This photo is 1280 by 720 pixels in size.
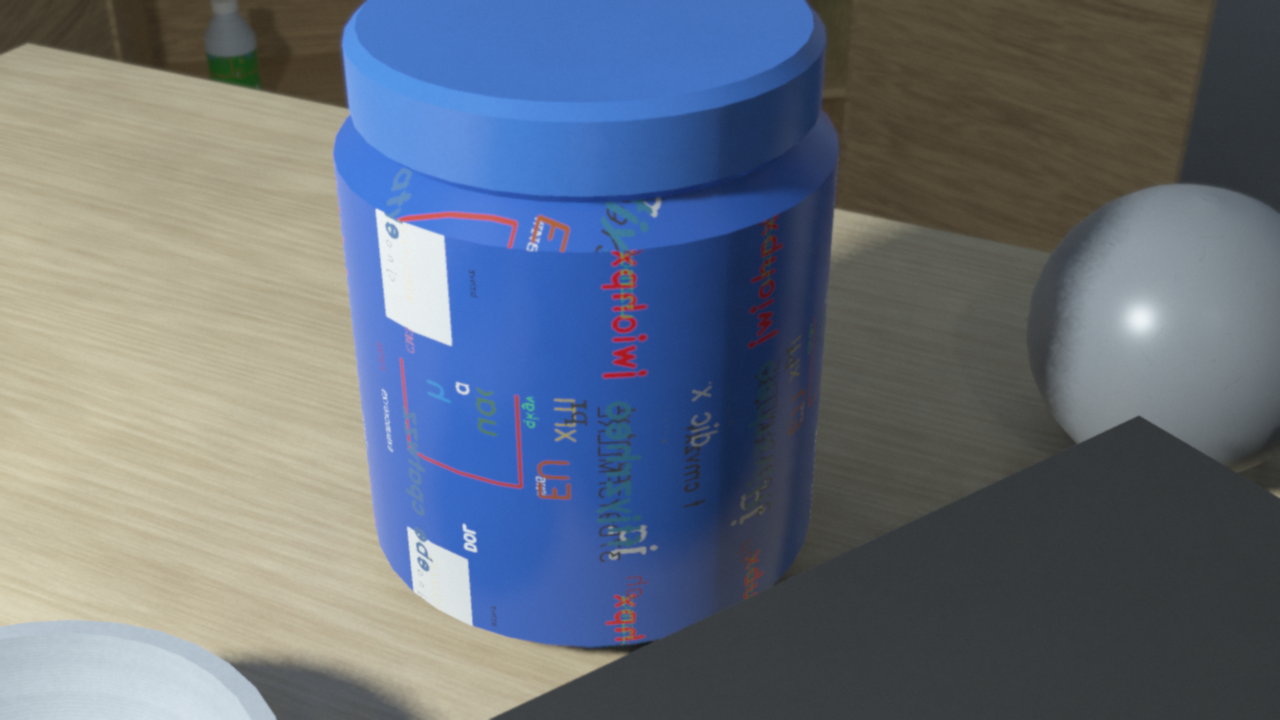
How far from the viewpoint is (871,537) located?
0.284m

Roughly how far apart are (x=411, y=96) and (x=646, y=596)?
0.291ft

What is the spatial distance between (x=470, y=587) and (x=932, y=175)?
171.6 centimetres

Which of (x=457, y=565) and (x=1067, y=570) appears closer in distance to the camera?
(x=1067, y=570)

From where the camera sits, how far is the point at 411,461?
244 millimetres

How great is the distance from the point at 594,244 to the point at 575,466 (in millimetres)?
38

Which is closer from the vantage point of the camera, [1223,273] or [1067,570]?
[1067,570]

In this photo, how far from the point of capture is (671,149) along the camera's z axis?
8.23 inches

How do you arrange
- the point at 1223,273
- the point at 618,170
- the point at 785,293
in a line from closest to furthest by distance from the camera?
1. the point at 618,170
2. the point at 785,293
3. the point at 1223,273

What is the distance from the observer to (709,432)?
0.766 feet

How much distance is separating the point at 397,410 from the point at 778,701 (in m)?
0.081

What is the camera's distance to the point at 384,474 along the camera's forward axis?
0.255 m

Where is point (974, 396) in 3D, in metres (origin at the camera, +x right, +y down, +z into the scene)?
(0.071, 0.008, 0.324)

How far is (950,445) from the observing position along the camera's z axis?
30.9 centimetres

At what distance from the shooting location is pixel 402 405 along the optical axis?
239mm

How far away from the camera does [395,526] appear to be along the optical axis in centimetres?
25.8

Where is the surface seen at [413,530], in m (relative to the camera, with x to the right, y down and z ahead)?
(-0.038, 0.028, 0.253)

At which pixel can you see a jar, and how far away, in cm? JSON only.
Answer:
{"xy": [588, 302], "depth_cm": 21.5}
